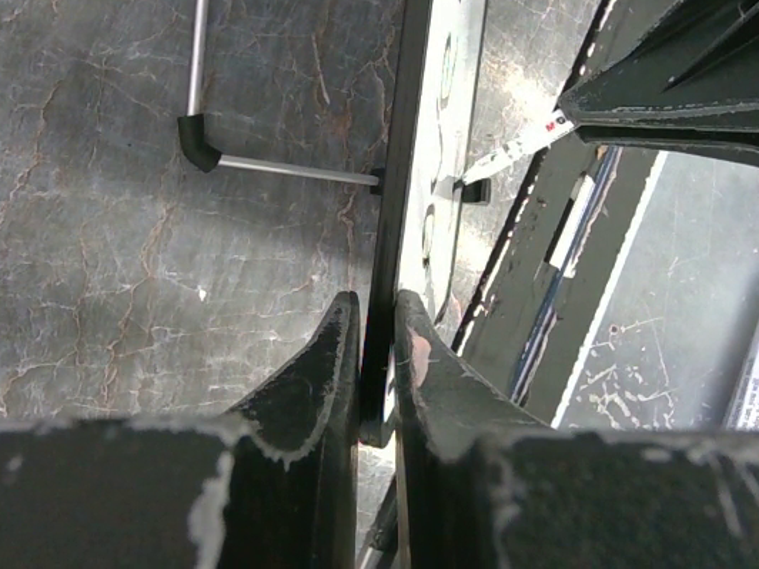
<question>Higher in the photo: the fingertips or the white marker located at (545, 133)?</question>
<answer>the white marker located at (545, 133)</answer>
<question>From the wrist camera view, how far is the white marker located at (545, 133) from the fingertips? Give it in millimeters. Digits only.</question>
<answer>131</answer>
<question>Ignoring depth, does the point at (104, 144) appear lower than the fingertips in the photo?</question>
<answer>no</answer>
